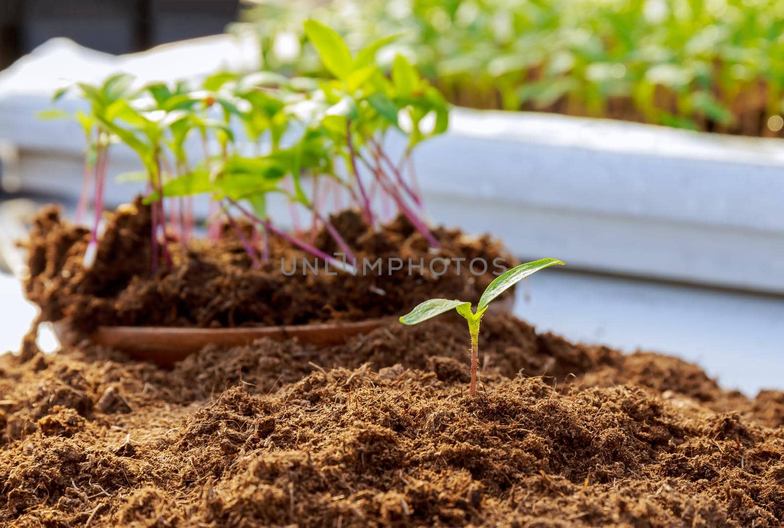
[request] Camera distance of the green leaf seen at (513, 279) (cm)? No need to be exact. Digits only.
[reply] 27
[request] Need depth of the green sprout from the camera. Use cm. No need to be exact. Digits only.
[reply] 26
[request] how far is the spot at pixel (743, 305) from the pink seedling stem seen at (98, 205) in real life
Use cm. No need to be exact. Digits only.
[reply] 27
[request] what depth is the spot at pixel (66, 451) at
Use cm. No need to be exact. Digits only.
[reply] 27
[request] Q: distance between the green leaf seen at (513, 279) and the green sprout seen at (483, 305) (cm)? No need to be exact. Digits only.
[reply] 1
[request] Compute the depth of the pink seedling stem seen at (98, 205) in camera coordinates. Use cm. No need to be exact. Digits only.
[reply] 37
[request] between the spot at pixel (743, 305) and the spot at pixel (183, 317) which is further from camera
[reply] spot at pixel (743, 305)
